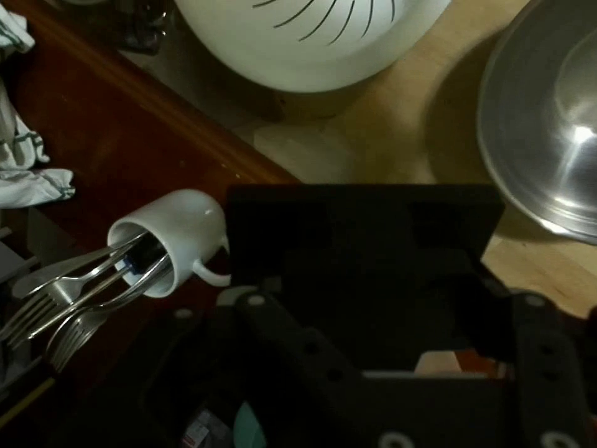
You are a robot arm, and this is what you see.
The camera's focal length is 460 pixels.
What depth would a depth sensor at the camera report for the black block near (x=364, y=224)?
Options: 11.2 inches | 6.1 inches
6.1 inches

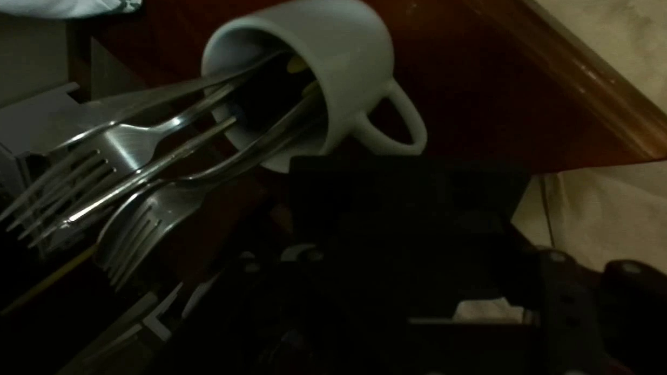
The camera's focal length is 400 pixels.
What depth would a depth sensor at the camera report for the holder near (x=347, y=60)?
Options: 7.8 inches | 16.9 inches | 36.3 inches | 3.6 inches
7.8 inches

